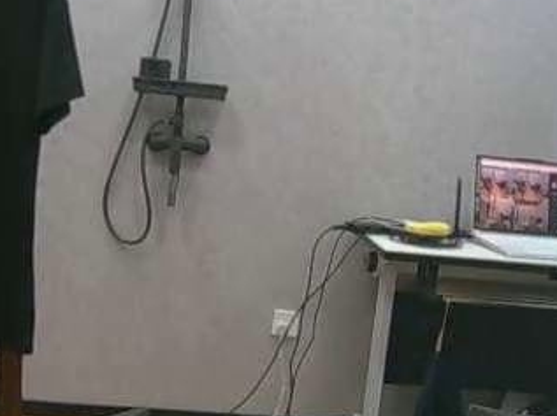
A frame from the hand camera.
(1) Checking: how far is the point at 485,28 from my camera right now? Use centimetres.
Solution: Somewhere near 221.6 cm.
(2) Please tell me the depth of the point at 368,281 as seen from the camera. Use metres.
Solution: About 2.246 m from the camera.
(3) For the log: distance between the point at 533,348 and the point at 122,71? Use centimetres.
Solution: roughly 147.5 cm
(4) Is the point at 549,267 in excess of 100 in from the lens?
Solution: Nope.
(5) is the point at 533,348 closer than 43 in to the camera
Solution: Nope.
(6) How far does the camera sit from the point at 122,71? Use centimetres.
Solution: It's 214.5 cm away.
